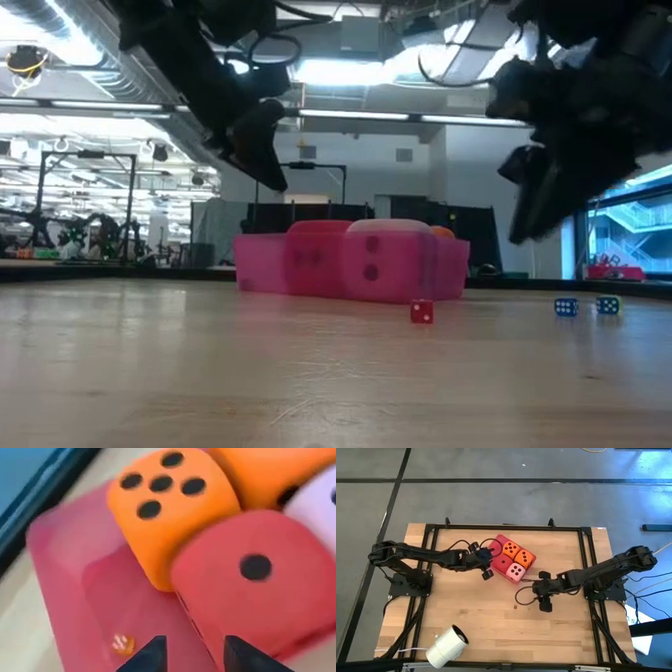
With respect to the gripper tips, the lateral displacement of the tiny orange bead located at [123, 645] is 5 cm left.
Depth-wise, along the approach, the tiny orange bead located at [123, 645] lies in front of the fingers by 12 cm.
